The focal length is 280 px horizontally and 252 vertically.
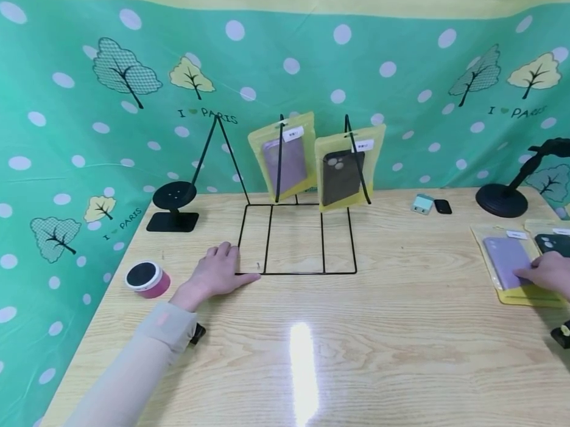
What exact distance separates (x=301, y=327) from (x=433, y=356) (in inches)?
8.90

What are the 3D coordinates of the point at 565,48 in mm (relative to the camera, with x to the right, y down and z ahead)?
(466, -305, 439)

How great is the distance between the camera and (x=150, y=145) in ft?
2.07

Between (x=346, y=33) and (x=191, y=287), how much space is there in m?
0.50

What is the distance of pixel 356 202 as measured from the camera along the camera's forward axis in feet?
1.89

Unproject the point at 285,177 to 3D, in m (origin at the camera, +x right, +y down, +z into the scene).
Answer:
(0.002, -0.082, 0.573)

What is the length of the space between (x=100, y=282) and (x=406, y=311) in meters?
0.69

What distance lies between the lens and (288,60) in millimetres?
448

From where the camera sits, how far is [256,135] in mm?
466

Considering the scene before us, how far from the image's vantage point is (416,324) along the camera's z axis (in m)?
0.50

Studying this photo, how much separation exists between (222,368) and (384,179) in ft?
1.83

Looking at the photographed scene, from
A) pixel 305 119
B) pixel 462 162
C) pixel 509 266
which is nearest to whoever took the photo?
pixel 305 119

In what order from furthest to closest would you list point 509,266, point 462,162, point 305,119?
point 462,162, point 509,266, point 305,119

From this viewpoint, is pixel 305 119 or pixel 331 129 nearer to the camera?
pixel 305 119

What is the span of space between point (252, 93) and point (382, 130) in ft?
0.77

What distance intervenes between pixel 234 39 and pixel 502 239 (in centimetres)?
66.5

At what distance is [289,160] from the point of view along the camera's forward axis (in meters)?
0.54

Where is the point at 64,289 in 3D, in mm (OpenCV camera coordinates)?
(-435, 165, 595)

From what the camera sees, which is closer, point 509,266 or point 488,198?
point 509,266

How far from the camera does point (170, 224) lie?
702mm

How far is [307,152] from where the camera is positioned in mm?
539

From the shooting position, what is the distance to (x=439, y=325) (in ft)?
1.62

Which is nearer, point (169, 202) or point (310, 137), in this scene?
point (310, 137)
